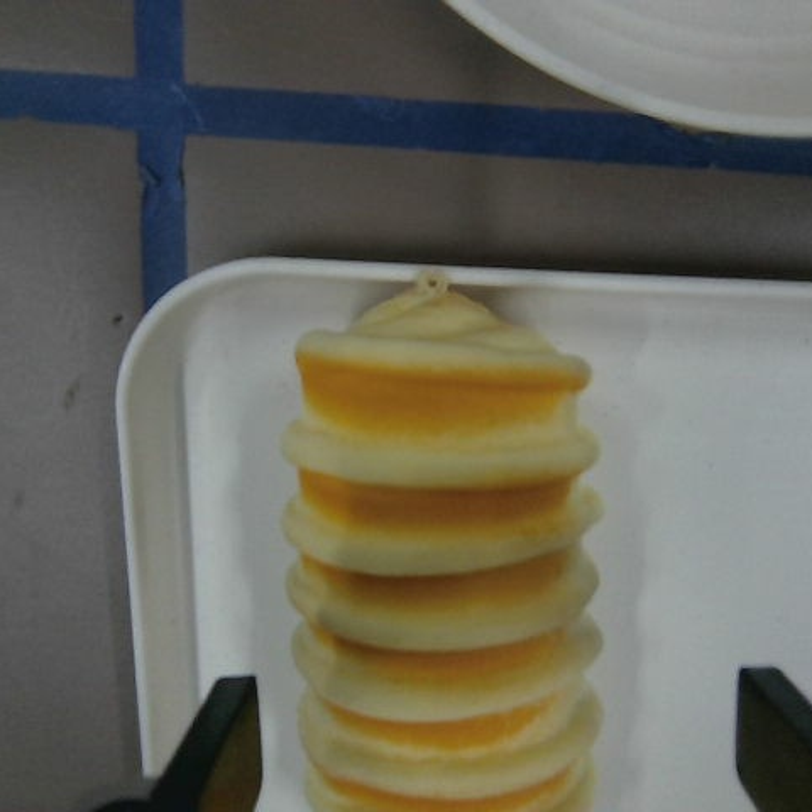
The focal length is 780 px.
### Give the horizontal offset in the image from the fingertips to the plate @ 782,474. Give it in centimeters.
Something like 6.9 centimeters right.

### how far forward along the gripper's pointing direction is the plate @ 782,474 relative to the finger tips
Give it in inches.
Something like 1.0 inches.

